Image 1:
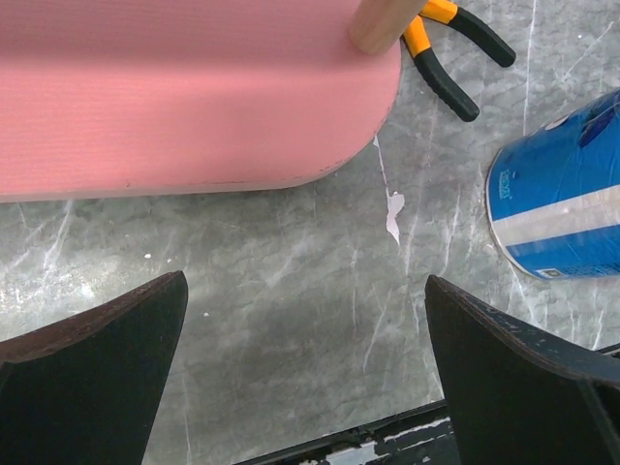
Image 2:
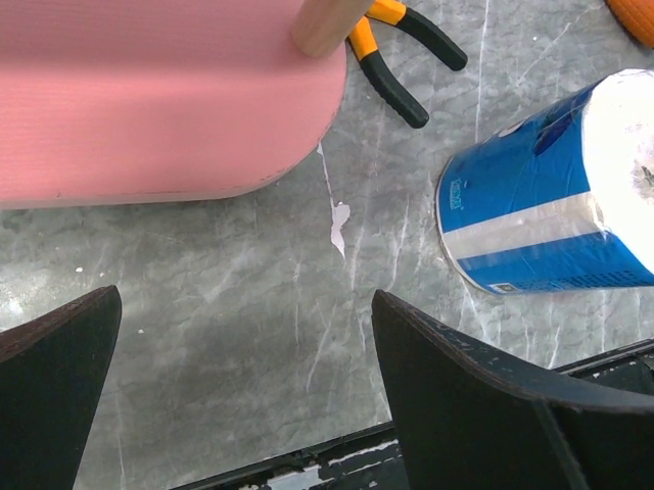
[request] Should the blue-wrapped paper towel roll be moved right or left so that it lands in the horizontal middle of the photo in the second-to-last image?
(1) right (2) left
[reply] (2) left
